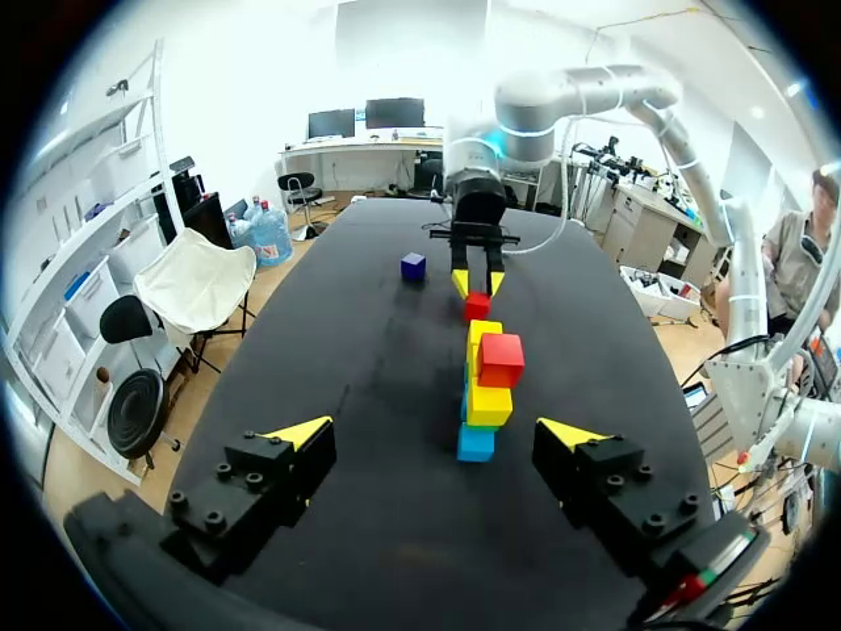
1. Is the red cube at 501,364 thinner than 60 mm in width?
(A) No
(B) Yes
B
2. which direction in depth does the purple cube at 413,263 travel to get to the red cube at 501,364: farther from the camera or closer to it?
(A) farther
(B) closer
B
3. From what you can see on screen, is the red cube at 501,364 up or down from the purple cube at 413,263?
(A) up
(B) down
B
